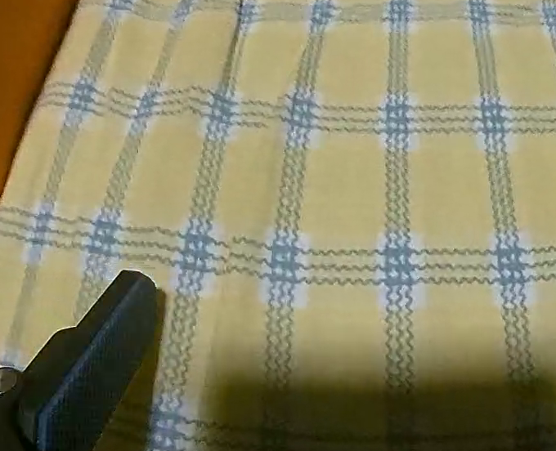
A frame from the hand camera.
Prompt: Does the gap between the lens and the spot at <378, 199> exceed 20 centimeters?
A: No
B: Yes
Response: A

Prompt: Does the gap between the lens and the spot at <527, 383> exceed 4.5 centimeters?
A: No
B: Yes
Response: B

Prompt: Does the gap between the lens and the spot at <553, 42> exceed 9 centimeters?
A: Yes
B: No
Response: A

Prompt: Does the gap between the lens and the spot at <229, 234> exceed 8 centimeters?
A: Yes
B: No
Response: A

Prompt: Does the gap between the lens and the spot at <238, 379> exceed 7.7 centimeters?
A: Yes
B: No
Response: A

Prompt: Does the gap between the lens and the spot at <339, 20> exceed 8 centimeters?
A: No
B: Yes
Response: B

